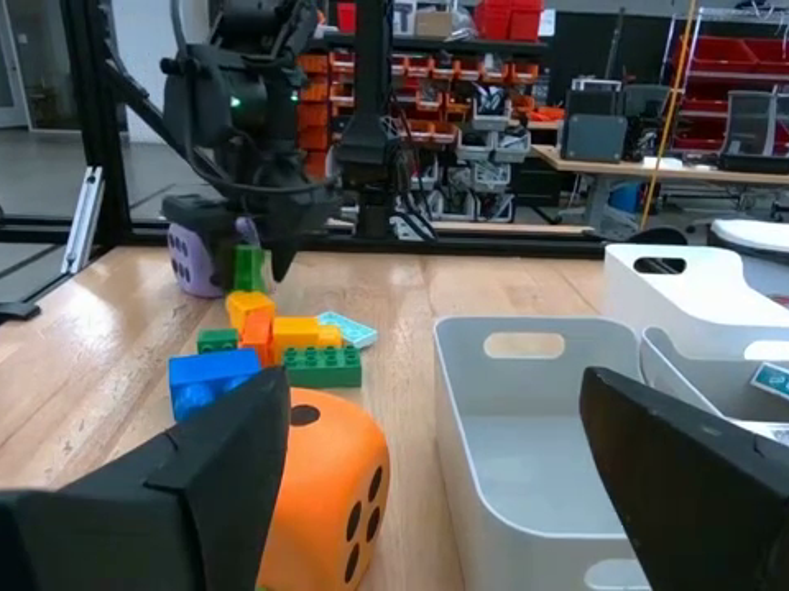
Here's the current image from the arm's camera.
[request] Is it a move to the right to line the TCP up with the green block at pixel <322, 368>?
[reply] No.
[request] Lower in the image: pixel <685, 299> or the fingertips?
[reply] The fingertips.
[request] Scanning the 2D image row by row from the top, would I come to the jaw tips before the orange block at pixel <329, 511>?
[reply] Yes.
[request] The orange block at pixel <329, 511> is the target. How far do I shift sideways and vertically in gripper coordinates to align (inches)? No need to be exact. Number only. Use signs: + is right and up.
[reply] -1, -4
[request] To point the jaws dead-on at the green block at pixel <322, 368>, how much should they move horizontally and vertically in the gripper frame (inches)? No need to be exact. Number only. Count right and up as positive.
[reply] -2, -6
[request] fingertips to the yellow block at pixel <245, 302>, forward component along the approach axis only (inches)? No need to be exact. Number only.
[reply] 14
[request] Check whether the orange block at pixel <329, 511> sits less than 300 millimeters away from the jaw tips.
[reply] Yes.
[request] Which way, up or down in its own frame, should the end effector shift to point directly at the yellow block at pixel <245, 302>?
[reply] down
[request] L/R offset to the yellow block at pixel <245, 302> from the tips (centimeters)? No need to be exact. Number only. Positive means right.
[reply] -14
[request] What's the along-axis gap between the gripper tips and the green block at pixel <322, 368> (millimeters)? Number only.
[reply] 276
